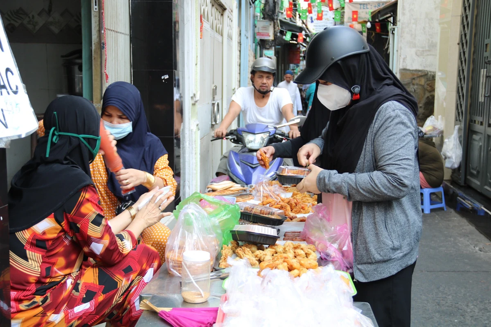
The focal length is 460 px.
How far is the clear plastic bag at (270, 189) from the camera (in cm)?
393.4
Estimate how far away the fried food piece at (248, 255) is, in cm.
225.2
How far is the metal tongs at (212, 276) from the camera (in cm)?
208.9
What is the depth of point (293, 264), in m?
2.021
